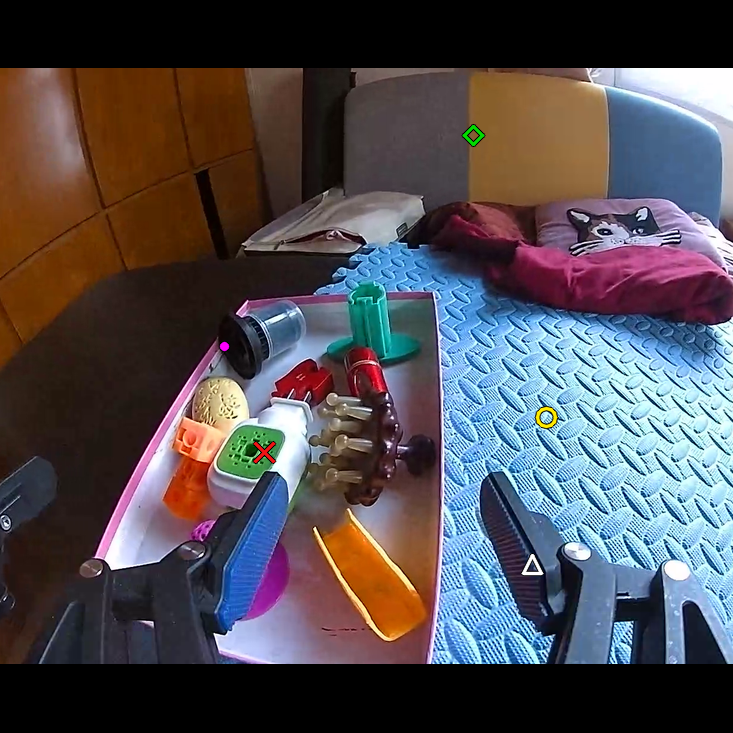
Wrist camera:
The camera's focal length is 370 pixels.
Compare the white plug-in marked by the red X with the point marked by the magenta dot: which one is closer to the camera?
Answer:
white plug-in marked by the red X
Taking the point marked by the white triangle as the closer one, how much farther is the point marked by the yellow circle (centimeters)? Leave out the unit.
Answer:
17.3
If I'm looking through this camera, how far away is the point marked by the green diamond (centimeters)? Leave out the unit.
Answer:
81.2
